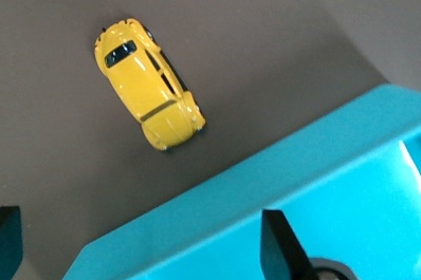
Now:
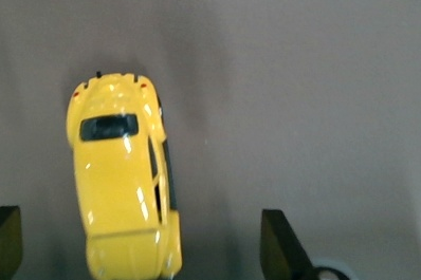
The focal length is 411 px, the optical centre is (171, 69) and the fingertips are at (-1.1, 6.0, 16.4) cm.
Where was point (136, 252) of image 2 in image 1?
[170, 119]
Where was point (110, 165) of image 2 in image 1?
[133, 76]
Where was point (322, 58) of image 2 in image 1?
out of view
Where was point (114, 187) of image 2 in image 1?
[139, 86]
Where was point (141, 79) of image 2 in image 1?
[128, 20]
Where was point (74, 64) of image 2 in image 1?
[88, 30]
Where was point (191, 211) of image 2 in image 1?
[198, 87]
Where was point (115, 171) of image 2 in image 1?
[135, 77]
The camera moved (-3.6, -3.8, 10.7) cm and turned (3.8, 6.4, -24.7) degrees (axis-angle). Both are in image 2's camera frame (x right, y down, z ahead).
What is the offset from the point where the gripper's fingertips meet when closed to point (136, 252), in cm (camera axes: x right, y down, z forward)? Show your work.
In image 1: (170, 119)
Lens distortion: small
Without the rotation = (170, 119) rotated by (-3.8, -6.4, 24.7) degrees = (98, 132)
Parallax in y = 132 - 252 = -120 px
Pixels from centre = 132 - 69 = 63 px
Depth = (focal length × move down - pixels from centre × move ahead) / parallax = (411 × (-3.8) - 63 × 10.7) / (-120) = (-1561.8 - 674.1) / (-120) = -2235.9 / (-120) = 18.6 cm
Right of the camera = (x - centre x) × depth / focal length = (136 - 171) × 18.6 / 411 = -1.6 cm
Down from the camera = (y - centre y) × depth / focal length = (252 - 69) × 18.6 / 411 = 8.3 cm
From the fingertips = (right, down, depth) - fingertips = (-1.6, 8.3, 18.6) - (-1.1, 6.0, 16.4) = (-0.5, 2.3, 2.2) cm
Would the fingertips close on that exact spot? no
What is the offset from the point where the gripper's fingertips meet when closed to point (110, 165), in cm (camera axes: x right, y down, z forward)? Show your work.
In image 1: (133, 76)
Lens distortion: small
Without the rotation = (133, 76) rotated by (-3.8, -6.4, 24.7) degrees = (82, 76)
Parallax in y = 76 - 165 = -89 px
Pixels from centre = 76 - 69 = 7 px
Depth = (focal length × move down - pixels from centre × move ahead) / parallax = (411 × (-3.8) - 7 × 10.7) / (-89) = (-1561.8 - 74.9) / (-89) = -1636.7 / (-89) = 18.4 cm
Right of the camera = (x - centre x) × depth / focal length = (110 - 171) × 18.4 / 411 = -2.7 cm
Down from the camera = (y - centre y) × depth / focal length = (165 - 69) × 18.4 / 411 = 4.3 cm
From the fingertips = (right, down, depth) - fingertips = (-2.7, 4.3, 18.4) - (-1.1, 6.0, 16.4) = (-1.6, -1.7, 2.0) cm
Would the fingertips close on that exact spot? no
